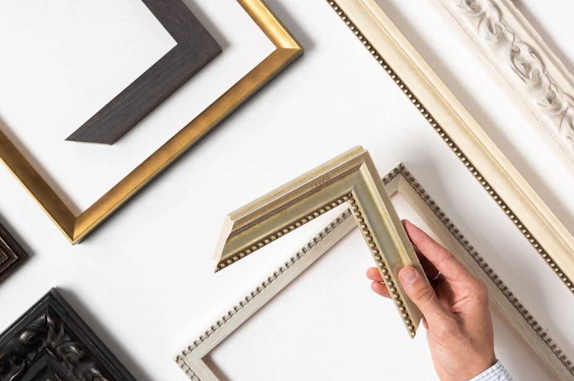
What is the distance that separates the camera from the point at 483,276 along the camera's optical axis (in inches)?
22.8

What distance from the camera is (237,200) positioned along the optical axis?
1.90 ft

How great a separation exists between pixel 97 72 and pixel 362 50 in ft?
1.00

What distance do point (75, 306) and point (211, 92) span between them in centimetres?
30

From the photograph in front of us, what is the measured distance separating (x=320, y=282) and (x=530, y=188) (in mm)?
262

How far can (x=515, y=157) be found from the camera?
56 centimetres

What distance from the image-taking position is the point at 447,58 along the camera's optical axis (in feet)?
1.84

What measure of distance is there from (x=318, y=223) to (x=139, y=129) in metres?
0.23

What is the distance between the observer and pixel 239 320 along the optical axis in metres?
0.58

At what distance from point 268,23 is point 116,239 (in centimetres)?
30

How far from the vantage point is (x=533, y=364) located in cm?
60

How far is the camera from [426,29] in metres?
0.56

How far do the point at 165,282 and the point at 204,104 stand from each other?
215 mm

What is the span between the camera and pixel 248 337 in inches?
23.5

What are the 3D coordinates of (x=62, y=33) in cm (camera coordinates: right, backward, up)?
(-25, -56, 18)

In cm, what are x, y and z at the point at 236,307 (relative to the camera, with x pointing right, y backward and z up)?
(-6, -58, -14)

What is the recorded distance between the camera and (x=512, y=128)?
0.56m

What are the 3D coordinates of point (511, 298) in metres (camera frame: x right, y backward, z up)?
(0.27, -0.58, -0.13)
